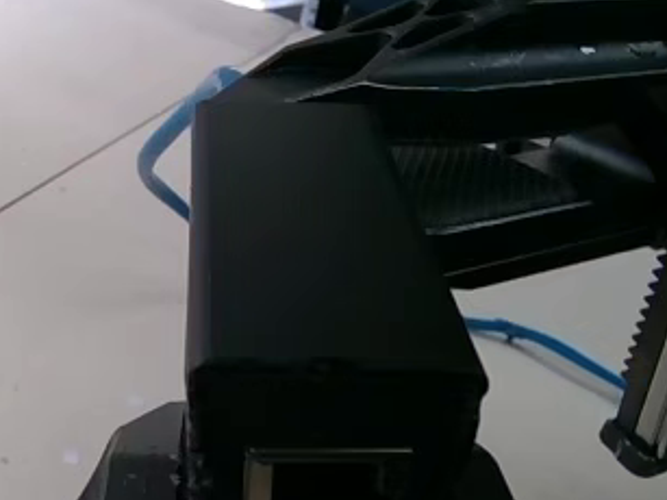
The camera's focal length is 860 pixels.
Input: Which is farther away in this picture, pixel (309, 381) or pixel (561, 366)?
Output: Pixel (561, 366).
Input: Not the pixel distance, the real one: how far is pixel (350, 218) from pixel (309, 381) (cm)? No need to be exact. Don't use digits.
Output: Two centimetres.
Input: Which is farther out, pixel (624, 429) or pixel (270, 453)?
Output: Pixel (624, 429).
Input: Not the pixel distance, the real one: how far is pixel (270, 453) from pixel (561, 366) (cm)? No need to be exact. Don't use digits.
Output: Thirty-three centimetres.
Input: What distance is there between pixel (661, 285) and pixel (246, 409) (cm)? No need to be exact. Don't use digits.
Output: Eleven centimetres.
